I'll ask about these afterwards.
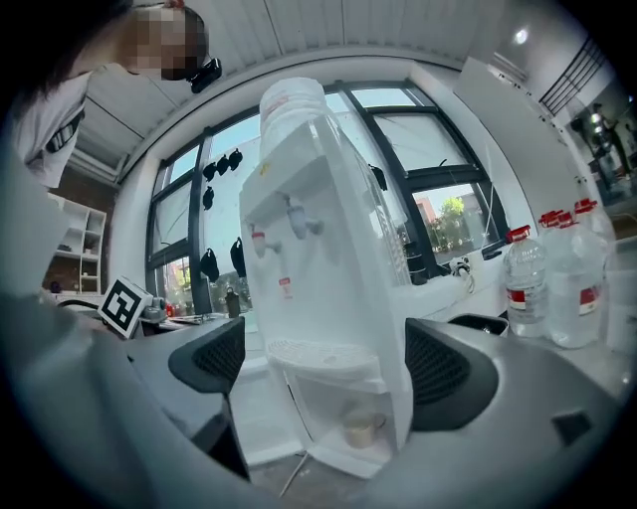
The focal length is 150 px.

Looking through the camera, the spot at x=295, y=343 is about 0.25 m away.
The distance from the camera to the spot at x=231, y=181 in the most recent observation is 1.21 m.
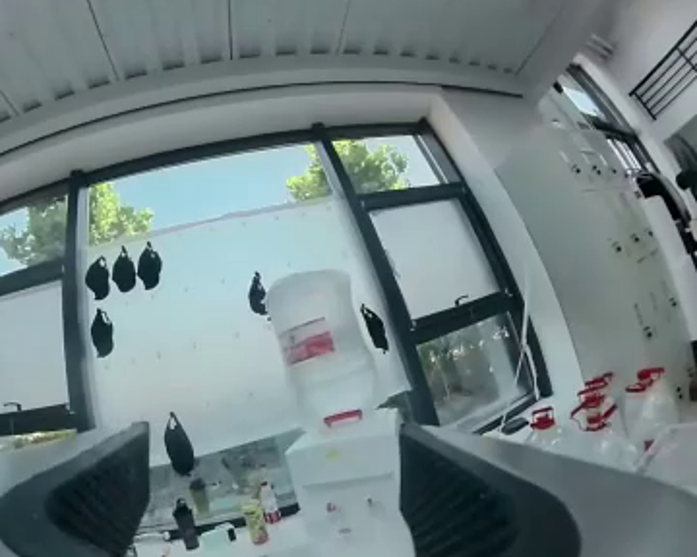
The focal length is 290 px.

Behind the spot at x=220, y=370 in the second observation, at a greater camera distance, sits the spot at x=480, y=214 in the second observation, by 0.73 m.
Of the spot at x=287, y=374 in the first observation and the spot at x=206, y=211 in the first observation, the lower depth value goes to the spot at x=287, y=374 in the first observation.
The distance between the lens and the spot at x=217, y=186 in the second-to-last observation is 1.22 m.
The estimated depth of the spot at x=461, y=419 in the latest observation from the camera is 1.67 m.
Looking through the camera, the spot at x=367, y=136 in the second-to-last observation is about 1.08 m away.
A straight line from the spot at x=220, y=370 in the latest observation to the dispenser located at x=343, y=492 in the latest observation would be 0.94 m long.
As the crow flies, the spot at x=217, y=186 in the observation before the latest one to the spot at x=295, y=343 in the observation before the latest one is 1.57 m.
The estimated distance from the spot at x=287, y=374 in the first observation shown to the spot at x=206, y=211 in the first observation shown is 1.50 m.
